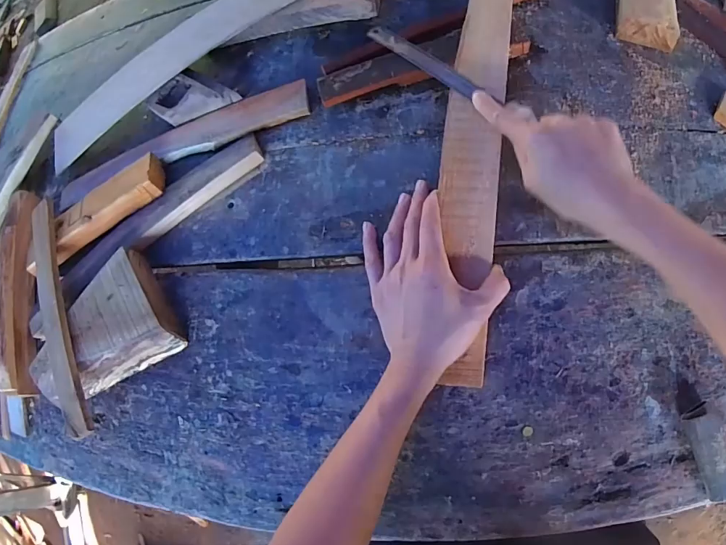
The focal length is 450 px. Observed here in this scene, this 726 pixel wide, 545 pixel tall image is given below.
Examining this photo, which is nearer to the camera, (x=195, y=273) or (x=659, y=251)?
(x=659, y=251)

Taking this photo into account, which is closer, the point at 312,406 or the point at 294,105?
the point at 312,406

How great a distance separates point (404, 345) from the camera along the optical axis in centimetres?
35.0

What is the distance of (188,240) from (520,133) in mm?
356

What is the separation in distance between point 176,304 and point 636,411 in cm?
47.4

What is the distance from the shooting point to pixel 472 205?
0.383m

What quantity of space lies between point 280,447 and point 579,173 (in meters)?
0.363

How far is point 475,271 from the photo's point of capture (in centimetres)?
36.9

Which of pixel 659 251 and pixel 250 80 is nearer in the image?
pixel 659 251

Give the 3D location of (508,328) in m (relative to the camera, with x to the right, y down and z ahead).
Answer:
(0.127, 0.050, 0.377)

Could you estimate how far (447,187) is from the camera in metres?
0.392

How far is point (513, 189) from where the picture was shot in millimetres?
400

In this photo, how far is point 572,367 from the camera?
357mm

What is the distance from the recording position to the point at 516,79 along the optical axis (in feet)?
1.395

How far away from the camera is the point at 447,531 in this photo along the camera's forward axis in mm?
355

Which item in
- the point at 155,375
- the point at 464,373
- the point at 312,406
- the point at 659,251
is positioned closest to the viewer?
the point at 659,251

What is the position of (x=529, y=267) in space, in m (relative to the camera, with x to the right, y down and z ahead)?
(0.150, -0.004, 0.384)

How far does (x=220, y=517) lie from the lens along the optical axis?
0.406 metres

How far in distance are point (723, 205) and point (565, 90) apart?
213 mm

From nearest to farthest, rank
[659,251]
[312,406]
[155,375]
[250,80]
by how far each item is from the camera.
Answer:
[659,251]
[312,406]
[155,375]
[250,80]

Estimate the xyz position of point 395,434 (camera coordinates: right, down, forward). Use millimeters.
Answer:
(21, 122, 322)

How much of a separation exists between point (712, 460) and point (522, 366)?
0.684 ft

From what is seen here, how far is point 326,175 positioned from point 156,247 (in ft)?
0.727
